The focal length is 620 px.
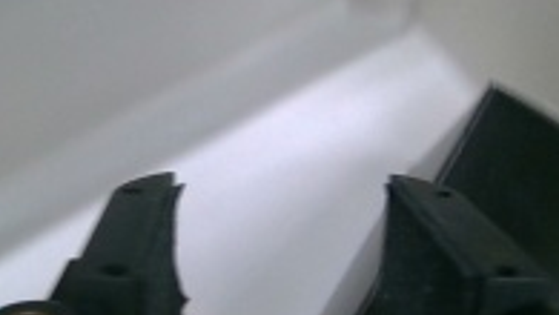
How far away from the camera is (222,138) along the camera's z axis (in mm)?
202

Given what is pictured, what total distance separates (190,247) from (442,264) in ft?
0.371

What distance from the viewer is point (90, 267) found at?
0.078 metres

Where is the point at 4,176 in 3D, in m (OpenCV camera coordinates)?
(-0.083, 0.006, 0.183)

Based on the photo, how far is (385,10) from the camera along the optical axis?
0.225 m

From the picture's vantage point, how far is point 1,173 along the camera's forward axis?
0.595 ft

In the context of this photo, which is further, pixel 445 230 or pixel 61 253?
pixel 61 253

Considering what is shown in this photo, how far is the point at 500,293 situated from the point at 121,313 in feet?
0.155

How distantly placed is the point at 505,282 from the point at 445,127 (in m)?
0.141

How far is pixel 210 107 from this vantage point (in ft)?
0.674

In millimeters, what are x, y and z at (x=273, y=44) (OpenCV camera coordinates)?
(-2, -38, 216)

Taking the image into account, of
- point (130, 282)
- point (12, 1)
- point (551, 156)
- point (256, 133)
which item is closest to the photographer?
point (130, 282)

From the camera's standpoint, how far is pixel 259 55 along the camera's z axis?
0.703ft

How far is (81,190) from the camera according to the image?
0.619 feet

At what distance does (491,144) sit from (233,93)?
82mm

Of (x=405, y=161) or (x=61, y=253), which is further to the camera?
(x=405, y=161)

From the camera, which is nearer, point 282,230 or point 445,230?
point 445,230

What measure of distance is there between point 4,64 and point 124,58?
3.6 centimetres

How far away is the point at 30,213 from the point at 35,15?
67 millimetres

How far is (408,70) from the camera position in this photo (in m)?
0.221

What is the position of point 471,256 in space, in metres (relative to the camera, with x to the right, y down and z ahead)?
(0.025, 0.013, 0.082)

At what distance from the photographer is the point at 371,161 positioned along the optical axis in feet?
0.673

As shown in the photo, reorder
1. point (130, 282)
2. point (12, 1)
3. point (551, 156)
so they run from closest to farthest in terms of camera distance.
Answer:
point (130, 282) → point (12, 1) → point (551, 156)
